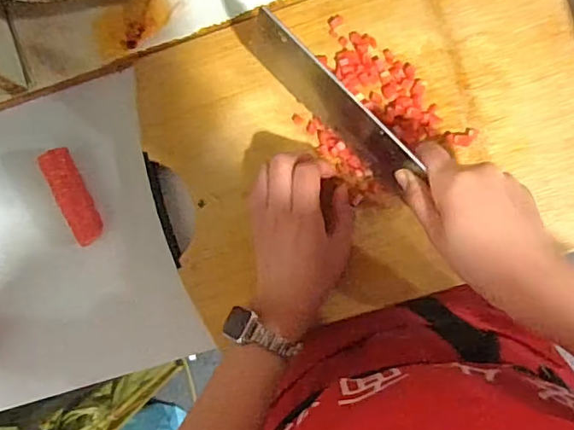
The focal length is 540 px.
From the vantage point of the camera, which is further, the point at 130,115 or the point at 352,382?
the point at 130,115

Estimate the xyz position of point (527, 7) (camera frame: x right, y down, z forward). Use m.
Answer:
(0.203, -0.176, 0.474)

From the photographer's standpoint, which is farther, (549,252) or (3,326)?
(3,326)

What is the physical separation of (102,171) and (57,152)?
42 millimetres

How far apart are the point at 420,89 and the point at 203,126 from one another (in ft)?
0.629

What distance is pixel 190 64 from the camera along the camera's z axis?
19.42 inches

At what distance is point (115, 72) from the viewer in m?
0.510

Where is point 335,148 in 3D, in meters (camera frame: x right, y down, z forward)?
(0.041, -0.057, 0.474)

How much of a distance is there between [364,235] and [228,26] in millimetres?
224

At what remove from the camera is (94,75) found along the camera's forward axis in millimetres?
508

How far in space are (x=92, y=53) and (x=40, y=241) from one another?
18.2cm

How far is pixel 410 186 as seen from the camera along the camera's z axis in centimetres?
38.8

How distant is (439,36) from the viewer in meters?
0.478

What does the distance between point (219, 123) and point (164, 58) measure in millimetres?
81

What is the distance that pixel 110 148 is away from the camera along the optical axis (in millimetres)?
520

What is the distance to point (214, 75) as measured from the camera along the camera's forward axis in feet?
1.602

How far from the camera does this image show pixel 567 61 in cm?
47.0

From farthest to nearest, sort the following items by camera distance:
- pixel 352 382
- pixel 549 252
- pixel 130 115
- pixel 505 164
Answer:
pixel 130 115 → pixel 505 164 → pixel 352 382 → pixel 549 252

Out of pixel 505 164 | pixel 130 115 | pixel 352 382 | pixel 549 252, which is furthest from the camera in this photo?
pixel 130 115

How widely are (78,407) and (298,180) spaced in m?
0.773

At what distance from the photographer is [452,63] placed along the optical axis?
1.562ft

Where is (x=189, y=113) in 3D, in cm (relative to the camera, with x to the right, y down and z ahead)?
(-8.8, -9.0, 48.9)

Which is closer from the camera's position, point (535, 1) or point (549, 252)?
point (549, 252)
